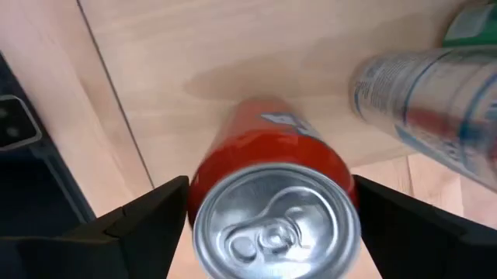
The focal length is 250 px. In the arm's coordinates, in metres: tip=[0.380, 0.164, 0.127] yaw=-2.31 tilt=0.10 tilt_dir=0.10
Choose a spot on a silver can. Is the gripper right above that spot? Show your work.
Silver can: pixel (276, 228)
Where the gripper would land: (270, 183)
Offset right in the image ≈ 0.001 m
Offset up in the image ≈ -0.001 m
Image right, in the arm's axes = (cos(yaw), sin(yaw)) = (cos(-2.31), sin(-2.31)) = (-0.674, -0.739)
Image up, in the arm's axes = (-sin(yaw), cos(yaw)) = (0.739, -0.674)
Move = offset right * image right + offset up * image up = 0.001 * (-0.674, -0.739) + (-0.001) * (0.739, -0.674) = (-0.001, 0.000) m
Target = tip + move = (0.380, 0.164) + (-0.001, 0.000) = (0.379, 0.164) m
Distance to move = sqrt((-0.001)^2 + 0.000^2) = 0.001 m
Lined up (within 0.02 m)? 0.001 < 0.02, so yes
